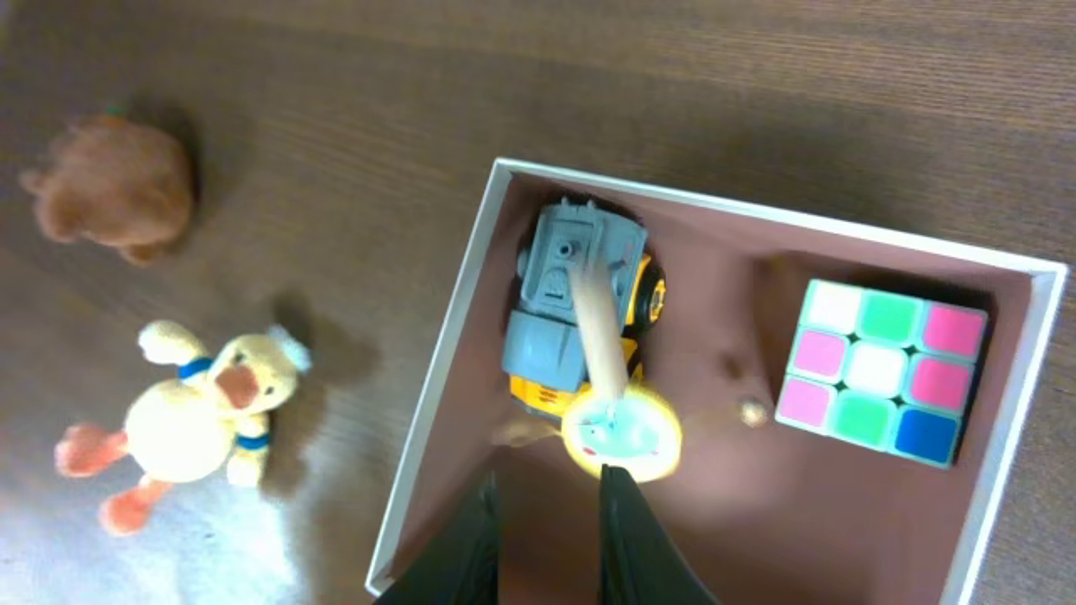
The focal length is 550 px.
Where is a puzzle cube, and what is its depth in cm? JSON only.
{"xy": [883, 360], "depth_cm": 19.5}
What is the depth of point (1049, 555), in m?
0.21
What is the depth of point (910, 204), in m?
0.25
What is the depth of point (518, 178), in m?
0.24
